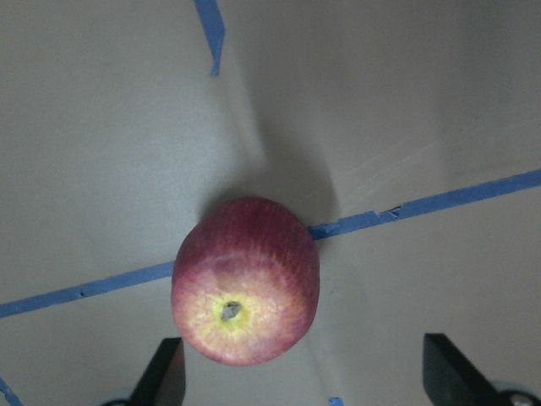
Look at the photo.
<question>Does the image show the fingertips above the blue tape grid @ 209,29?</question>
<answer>no</answer>
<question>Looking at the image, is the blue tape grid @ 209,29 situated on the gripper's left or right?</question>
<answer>left</answer>
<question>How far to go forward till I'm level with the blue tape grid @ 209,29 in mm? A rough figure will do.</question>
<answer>38 mm</answer>
